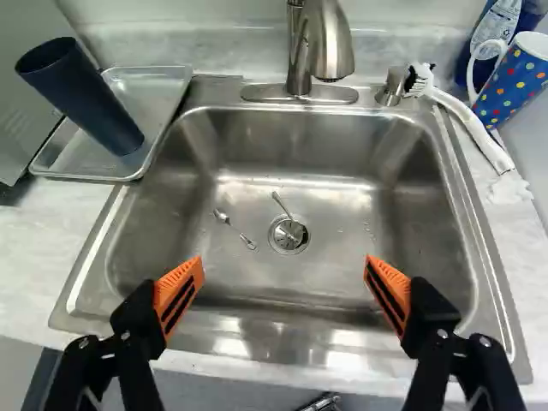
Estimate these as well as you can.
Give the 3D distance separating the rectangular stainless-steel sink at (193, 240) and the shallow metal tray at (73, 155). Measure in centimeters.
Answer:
Around 29.3 centimeters.
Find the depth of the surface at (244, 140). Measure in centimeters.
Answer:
Around 52.0 centimeters.
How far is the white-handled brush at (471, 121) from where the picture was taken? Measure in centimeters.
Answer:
Around 38.1 centimeters.
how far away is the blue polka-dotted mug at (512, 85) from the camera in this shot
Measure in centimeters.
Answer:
Around 31.2 centimeters.
